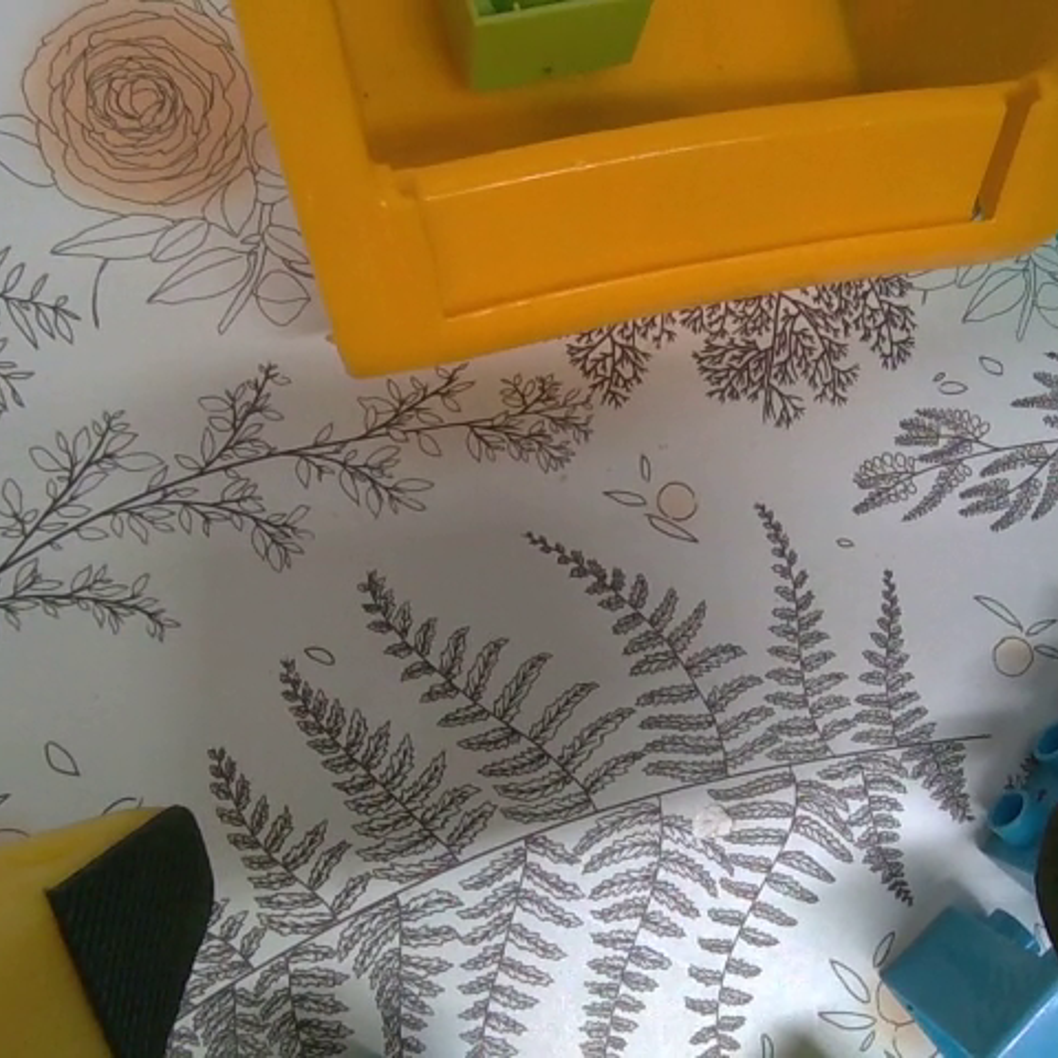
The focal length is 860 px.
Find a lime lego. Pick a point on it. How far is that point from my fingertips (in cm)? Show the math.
Where the fingertips would meet: pixel (621, 844), depth: about 9.4 cm
Lime lego: pixel (543, 36), depth: about 14.0 cm
Forward = object depth - fingertip depth = 14.0 - 9.4 = 4.6 cm
Right of the fingertips: about -1.2 cm
Down from the fingertips: about -11.6 cm
Distance = sqrt(forward^2 + right^2 + down^2) = sqrt(4.6^2 + (-1.2)^2 + (-11.6)^2) = 12.5 cm
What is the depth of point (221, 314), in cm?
14.8
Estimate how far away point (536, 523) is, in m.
0.154
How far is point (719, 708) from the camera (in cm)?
15.6
